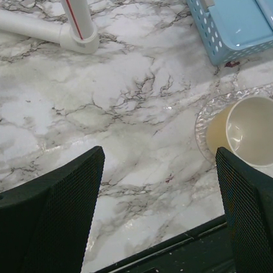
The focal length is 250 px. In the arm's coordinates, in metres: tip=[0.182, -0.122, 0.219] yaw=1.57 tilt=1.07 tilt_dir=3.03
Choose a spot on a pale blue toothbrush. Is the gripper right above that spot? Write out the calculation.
Pale blue toothbrush: pixel (265, 9)
Spot straight below the gripper: (136, 161)
Error right in the picture: about 0.206 m
Error up in the picture: about 0.250 m
Picture right, in the arm's axes = (cos(yaw), sin(yaw)) = (cos(1.57), sin(1.57)) = (0.001, 1.000)
Picture up, in the arm's axes = (-sin(yaw), cos(yaw)) = (-1.000, 0.001)
Move = error right * picture right + error up * picture up = 0.206 * (0.001, 1.000) + 0.250 * (-1.000, 0.001) = (-0.250, 0.206) m
Goal = tip + move = (0.182, -0.122) + (-0.250, 0.206) = (-0.068, 0.084) m
Distance to move = sqrt((-0.250)^2 + 0.206^2) = 0.324 m
Lined up (within 0.02 m)? 0.324 >= 0.02, so no
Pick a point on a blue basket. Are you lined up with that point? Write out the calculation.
Blue basket: pixel (221, 34)
Spot straight below the gripper: (136, 161)
Error right in the picture: about 0.095 m
Error up in the picture: about 0.154 m
Picture right, in the arm's axes = (cos(yaw), sin(yaw)) = (cos(1.57), sin(1.57)) = (0.001, 1.000)
Picture up, in the arm's axes = (-sin(yaw), cos(yaw)) = (-1.000, 0.001)
Move = error right * picture right + error up * picture up = 0.095 * (0.001, 1.000) + 0.154 * (-1.000, 0.001) = (-0.154, 0.095) m
Goal = tip + move = (0.182, -0.122) + (-0.154, 0.095) = (0.028, -0.027) m
Distance to move = sqrt((-0.154)^2 + 0.095^2) = 0.181 m
Lined up (within 0.02 m)? 0.181 >= 0.02, so no
